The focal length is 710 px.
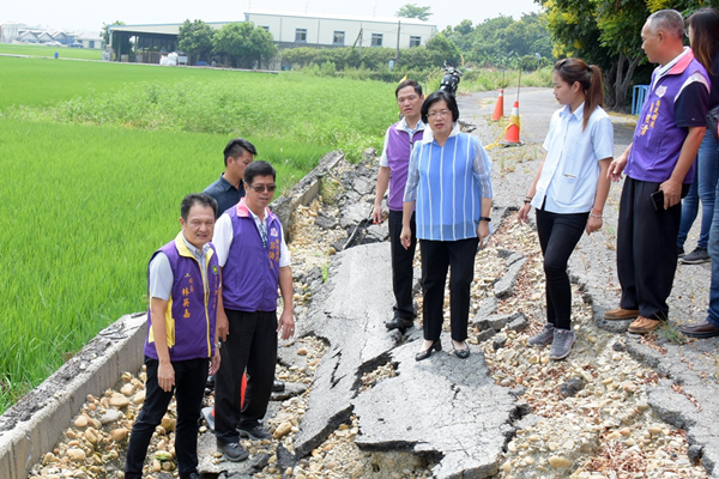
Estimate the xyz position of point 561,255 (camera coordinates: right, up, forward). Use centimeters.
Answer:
(112, -9, 396)

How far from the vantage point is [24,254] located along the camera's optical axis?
5367 mm

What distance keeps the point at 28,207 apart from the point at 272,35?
6930cm

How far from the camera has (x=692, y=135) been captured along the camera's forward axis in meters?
3.70

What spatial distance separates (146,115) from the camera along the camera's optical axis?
1797cm

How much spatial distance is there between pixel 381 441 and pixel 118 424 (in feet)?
4.91

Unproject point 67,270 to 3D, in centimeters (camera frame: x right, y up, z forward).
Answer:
(-210, -22, 511)

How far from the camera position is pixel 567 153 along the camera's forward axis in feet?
13.1

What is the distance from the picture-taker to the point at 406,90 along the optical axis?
4.73m

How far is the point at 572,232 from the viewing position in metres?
4.00

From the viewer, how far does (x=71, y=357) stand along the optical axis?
402cm

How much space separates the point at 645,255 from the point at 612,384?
0.78 m

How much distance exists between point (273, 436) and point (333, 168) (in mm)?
8371

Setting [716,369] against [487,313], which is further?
[487,313]

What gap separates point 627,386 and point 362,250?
3.89 metres

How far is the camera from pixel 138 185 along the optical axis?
849 cm

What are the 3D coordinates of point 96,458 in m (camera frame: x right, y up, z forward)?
(-1.34, -1.11, 3.61)

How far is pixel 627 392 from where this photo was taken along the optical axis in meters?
3.54

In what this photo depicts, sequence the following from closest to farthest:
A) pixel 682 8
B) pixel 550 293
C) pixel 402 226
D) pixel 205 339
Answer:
pixel 205 339
pixel 550 293
pixel 402 226
pixel 682 8

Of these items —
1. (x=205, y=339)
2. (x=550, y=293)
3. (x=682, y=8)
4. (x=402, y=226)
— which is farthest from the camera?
(x=682, y=8)

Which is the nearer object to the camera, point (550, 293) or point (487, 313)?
point (550, 293)

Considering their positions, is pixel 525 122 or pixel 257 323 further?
pixel 525 122

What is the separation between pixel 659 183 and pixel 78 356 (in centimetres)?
333
